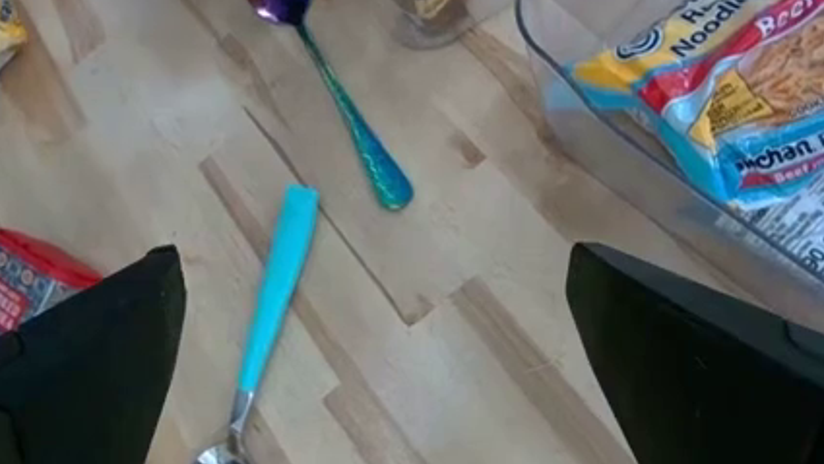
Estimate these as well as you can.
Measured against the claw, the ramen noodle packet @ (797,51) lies right.
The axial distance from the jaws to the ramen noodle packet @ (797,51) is 15.0 centimetres.
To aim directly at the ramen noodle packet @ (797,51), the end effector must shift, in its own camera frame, up.
